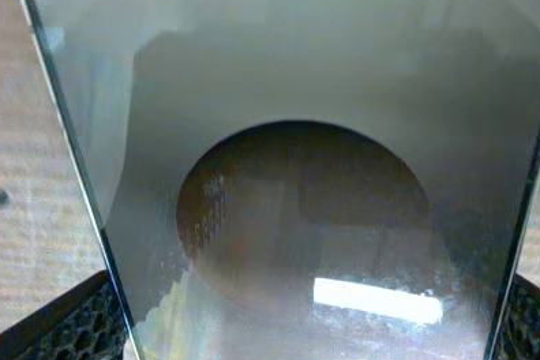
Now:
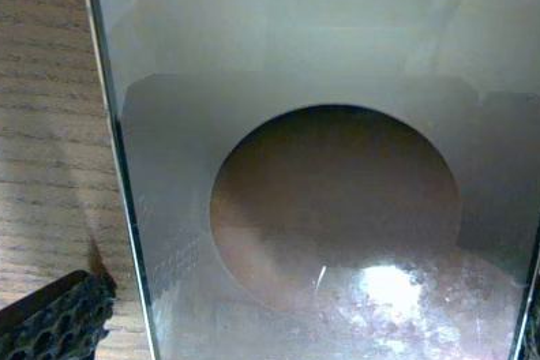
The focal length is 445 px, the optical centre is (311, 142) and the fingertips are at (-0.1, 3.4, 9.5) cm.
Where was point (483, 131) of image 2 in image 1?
[453, 146]
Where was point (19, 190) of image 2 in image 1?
[54, 198]
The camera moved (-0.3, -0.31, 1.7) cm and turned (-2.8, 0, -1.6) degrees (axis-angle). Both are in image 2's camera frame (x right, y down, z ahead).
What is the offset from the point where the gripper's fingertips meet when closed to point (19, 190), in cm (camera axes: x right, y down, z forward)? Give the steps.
Same point in image 1: (54, 198)
Lens distortion: small
With the camera's turn undone = (54, 198) rotated by (2.8, 0, 1.6) degrees = (54, 169)
Parallax in x = 54 − 19 = 35 px
Pixels from centre = 54 − 311 = -257 px
Depth = (focal length × move right − pixels from centre × move ahead) ÷ parallax = (445 × (-0.3) − (-257) × 1.7) ÷ 35 = (-133.5 − (-436.9)) ÷ 35 = 303.4 ÷ 35 = 8.7 cm
Right of the camera = (x − centre x) × depth ÷ focal length = (19 − 311) × 8.7 ÷ 445 = -5.7 cm
Down from the camera = (y − centre y) × depth ÷ focal length = (190 − 142) × 8.7 ÷ 445 = 0.9 cm
From the fingertips = (right, down, depth) − fingertips = (-5.7, 0.9, 8.7) − (-0.1, 3.4, 9.5) = (-5.6, -2.5, -0.8) cm
Would the fingertips close on that exact spot? no
